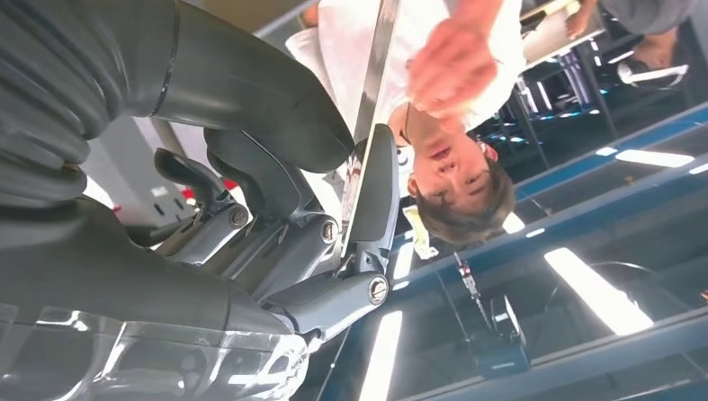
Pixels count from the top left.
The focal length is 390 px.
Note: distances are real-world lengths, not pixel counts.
**Please determine how far apart the point at column 489, row 322 and the point at column 105, row 181 are. Reply in plain English.**
~187 centimeters

**Please determine how far apart the point at column 641, row 335 and the point at column 671, row 395 are. Reply in plain English.**
~27 centimeters

**Please determine how far apart the point at column 499, row 262 and the point at column 699, row 166 are. Reply in plain English.**
~185 centimeters

**Depth-wise, which is further back, the point at column 105, row 181 or the point at column 699, row 226? Reply in plain English.**
The point at column 699, row 226 is deeper.

**What's the additional depth of the point at column 699, row 166 compared with the point at column 489, row 322? Reply in plain English.**
About 125 centimeters further away.

**From where the camera is, is the point at column 671, row 395 the more distant one compared to the point at column 499, row 262? (yes/no)**
no

**Could you check if the point at column 641, row 335 is closer to the camera than 310 centimeters? (yes/no)**
yes

